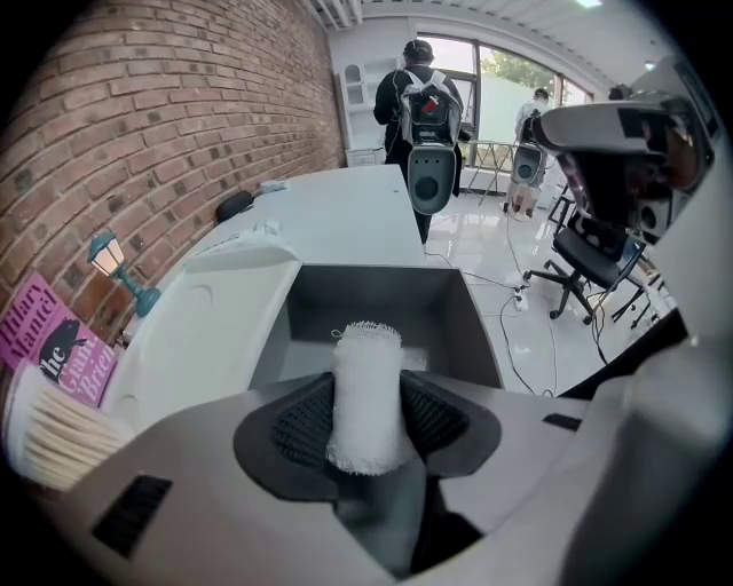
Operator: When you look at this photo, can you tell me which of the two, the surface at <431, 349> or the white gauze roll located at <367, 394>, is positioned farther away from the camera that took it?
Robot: the surface at <431, 349>
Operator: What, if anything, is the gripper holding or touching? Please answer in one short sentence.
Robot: The gripper is holding a white, fuzzy cylindrical roll.
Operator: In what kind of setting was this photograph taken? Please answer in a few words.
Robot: An indoor room with a brick wall
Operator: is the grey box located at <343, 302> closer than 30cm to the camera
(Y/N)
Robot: Y
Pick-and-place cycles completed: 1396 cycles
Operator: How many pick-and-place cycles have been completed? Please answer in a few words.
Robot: 1396 cycles
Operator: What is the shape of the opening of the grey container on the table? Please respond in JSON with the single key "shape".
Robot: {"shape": "rectangular"}
